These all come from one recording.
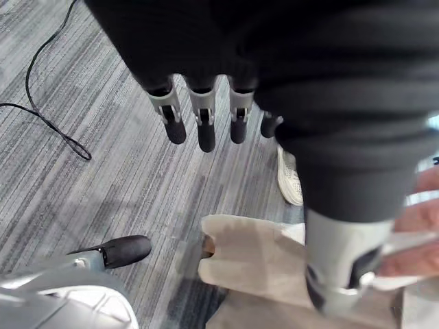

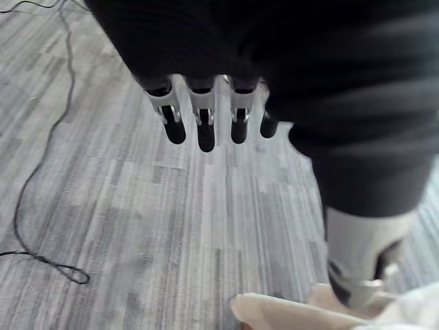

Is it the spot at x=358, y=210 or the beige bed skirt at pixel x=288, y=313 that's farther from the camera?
beige bed skirt at pixel x=288, y=313

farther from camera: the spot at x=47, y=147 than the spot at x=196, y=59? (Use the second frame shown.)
Yes

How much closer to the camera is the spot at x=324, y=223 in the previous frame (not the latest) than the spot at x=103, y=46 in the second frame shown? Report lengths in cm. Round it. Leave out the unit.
90

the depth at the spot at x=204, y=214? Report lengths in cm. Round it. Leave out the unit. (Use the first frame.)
64

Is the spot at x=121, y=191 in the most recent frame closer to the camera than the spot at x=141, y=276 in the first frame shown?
No

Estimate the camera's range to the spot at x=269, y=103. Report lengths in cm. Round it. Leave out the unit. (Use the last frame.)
6

